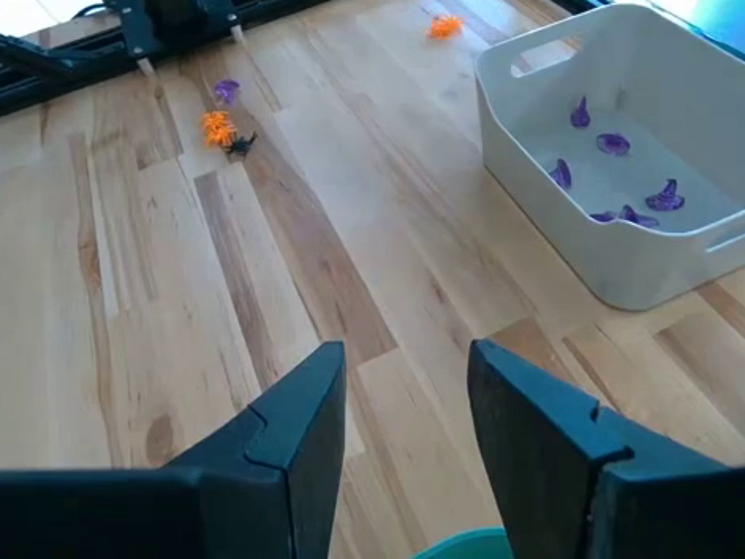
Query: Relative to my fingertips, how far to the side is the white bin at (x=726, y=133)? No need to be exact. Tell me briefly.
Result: For the white bin at (x=726, y=133): 23cm right.
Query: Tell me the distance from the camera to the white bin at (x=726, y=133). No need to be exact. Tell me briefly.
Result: Depth: 33cm.
